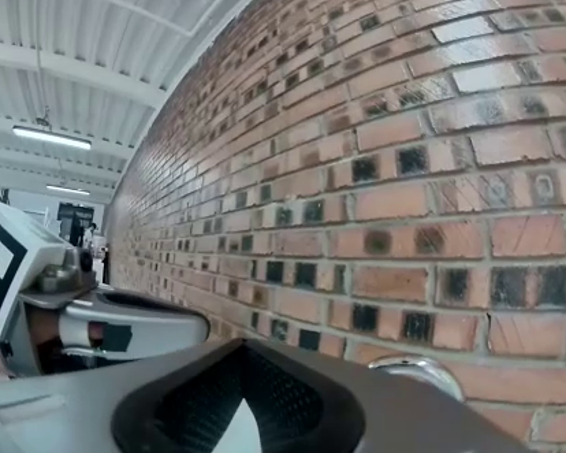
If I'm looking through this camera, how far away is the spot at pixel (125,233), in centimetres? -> 190 centimetres
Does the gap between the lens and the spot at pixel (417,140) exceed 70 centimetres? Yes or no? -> no
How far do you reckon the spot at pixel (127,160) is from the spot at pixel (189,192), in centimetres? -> 355 centimetres
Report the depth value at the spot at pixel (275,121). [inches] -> 20 inches
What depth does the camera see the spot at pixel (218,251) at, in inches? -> 23 inches
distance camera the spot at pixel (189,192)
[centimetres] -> 80 centimetres
